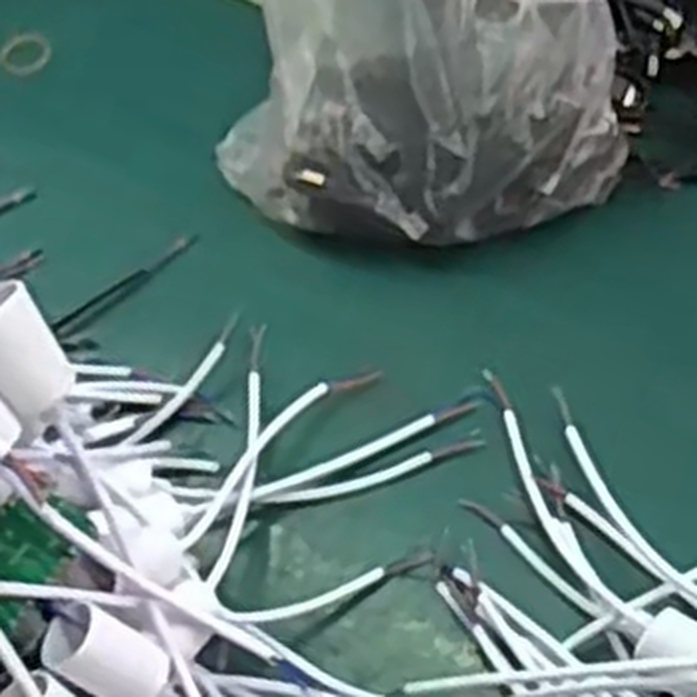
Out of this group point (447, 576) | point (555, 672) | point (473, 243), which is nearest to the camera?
point (555, 672)

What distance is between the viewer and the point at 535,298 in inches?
28.41

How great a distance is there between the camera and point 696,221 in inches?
28.26

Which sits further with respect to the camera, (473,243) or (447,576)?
(473,243)

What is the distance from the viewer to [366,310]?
72.9cm

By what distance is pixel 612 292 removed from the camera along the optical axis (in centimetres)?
71.2

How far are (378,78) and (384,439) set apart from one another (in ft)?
0.63

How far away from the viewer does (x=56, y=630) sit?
20.48 inches

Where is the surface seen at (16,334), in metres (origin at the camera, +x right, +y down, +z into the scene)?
(-0.119, -0.005, 0.482)

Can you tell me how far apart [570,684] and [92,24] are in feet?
1.75

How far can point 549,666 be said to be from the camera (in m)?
0.57

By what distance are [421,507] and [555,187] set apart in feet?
0.62

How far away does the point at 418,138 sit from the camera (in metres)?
0.69

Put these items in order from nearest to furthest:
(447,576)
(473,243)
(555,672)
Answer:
(555,672) → (447,576) → (473,243)

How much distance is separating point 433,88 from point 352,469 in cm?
20.3

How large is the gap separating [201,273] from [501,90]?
202 mm

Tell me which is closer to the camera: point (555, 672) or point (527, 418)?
point (555, 672)

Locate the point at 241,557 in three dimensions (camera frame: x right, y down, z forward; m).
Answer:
(-0.055, 0.108, 0.687)

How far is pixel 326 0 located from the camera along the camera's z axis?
69.0 cm

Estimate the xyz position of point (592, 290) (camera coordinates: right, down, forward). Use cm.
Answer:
(13.6, -3.2, 71.6)

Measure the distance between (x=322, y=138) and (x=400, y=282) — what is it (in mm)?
95

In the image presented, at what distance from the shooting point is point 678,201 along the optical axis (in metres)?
0.73
